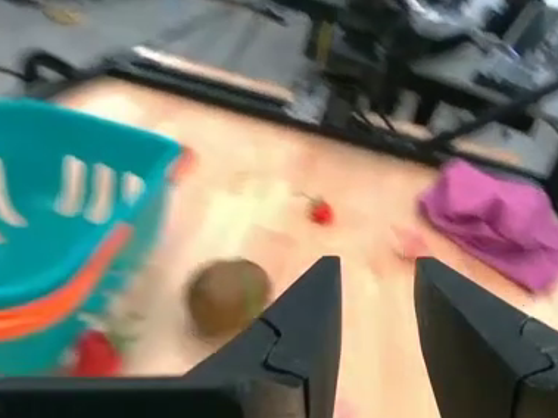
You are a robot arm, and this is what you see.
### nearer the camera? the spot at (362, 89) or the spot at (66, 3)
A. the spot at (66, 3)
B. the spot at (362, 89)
B. the spot at (362, 89)

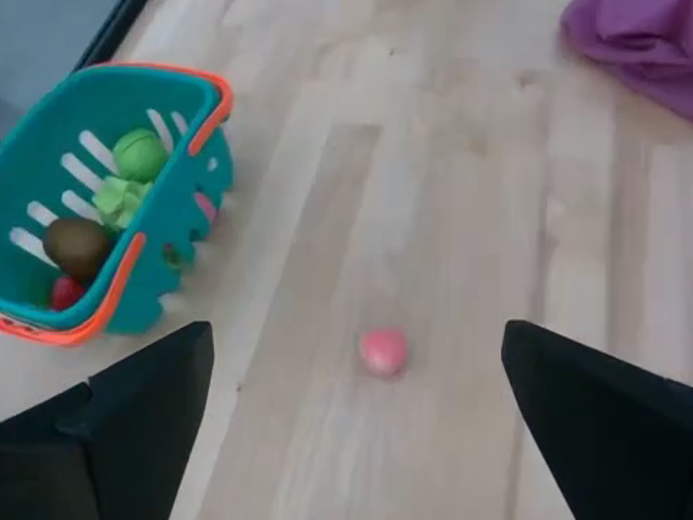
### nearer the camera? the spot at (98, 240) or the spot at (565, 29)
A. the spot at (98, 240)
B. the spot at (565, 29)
A. the spot at (98, 240)

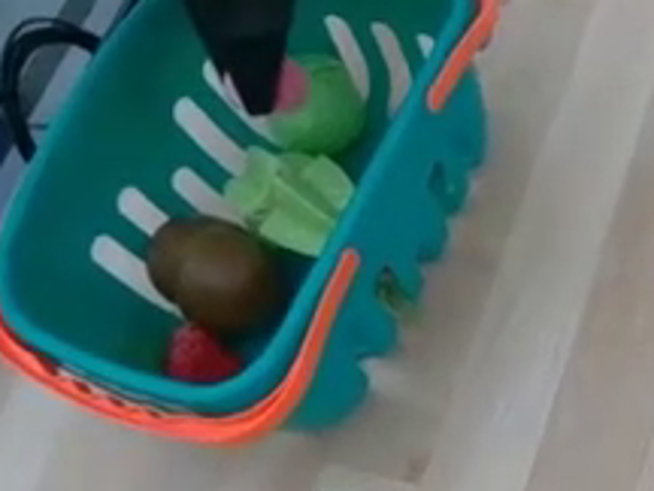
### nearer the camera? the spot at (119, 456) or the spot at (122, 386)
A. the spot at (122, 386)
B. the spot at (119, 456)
A. the spot at (122, 386)

